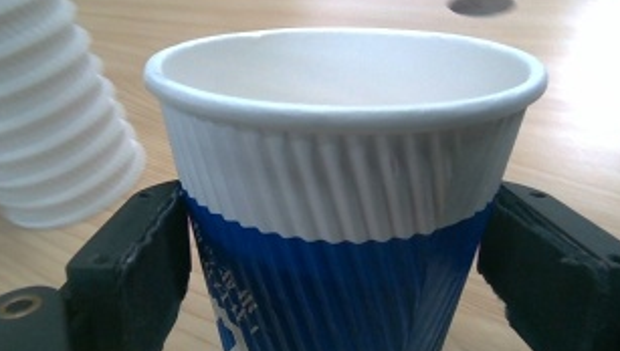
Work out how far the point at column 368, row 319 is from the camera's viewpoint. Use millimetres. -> 74 mm
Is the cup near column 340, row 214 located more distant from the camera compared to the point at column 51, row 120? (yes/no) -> no
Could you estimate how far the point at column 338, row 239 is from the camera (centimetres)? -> 6.7 cm
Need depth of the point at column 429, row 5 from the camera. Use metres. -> 0.369 m
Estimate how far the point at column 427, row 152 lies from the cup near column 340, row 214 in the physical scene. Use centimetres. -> 1.5 cm
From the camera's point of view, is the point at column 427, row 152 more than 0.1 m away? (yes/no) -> no
